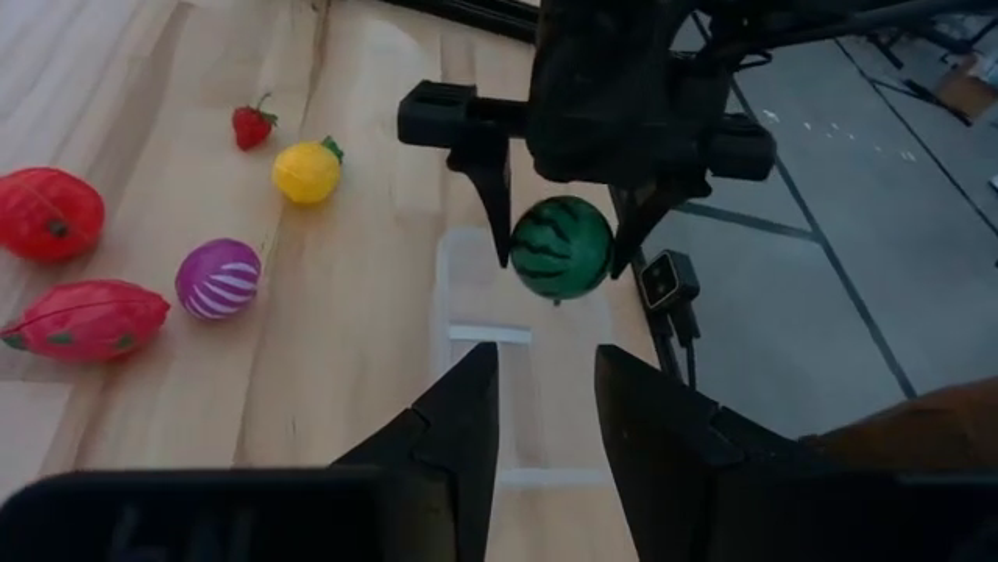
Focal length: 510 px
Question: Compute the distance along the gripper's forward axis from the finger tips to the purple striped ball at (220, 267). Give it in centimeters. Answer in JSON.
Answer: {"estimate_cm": 20.9}

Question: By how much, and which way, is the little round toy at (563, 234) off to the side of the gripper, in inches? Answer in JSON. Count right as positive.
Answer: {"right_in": 0.9}

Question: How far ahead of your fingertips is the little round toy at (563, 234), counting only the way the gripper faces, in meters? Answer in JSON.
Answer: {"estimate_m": 0.176}

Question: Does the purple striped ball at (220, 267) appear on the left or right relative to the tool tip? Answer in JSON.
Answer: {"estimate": "left"}

